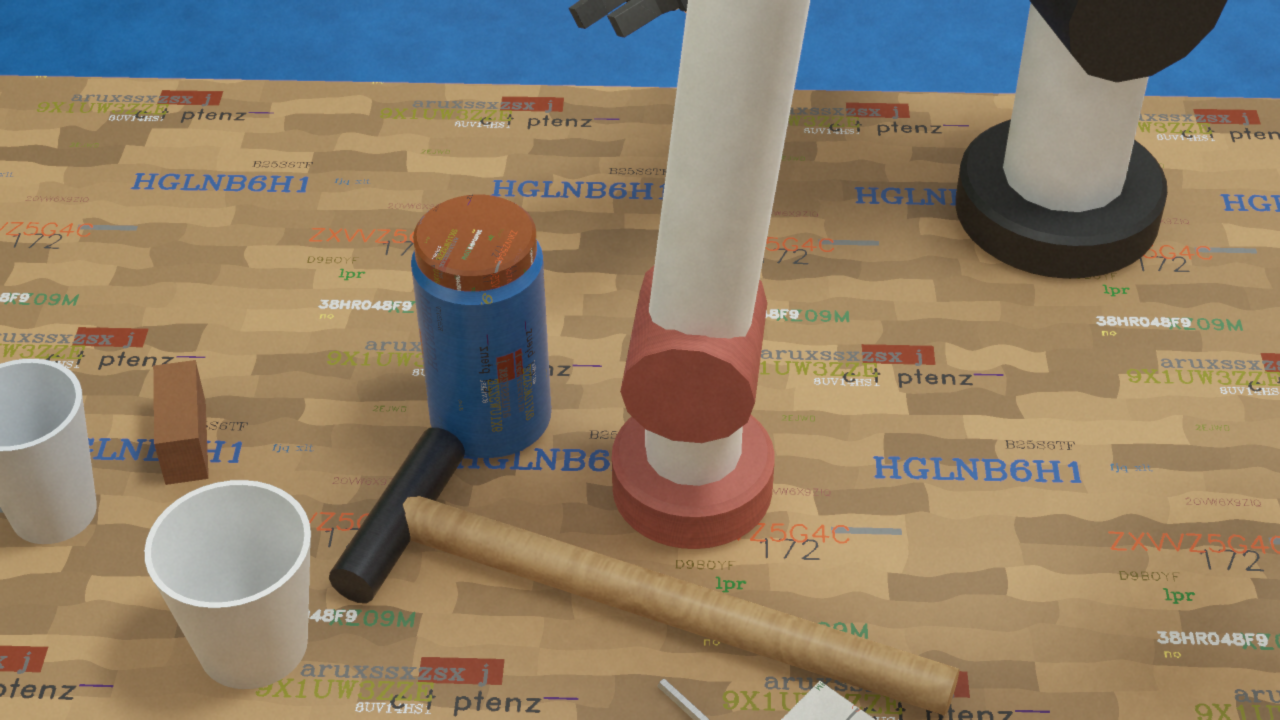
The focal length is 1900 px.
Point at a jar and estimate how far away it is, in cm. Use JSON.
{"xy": [483, 323], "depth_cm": 100.8}
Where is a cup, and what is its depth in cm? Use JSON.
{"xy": [231, 564], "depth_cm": 99.5}
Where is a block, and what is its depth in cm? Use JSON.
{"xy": [180, 422], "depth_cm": 106.5}
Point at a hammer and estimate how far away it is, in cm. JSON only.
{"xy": [614, 583], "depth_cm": 99.7}
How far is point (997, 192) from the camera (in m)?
1.201
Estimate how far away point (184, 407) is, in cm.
107.3
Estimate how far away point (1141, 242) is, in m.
1.191
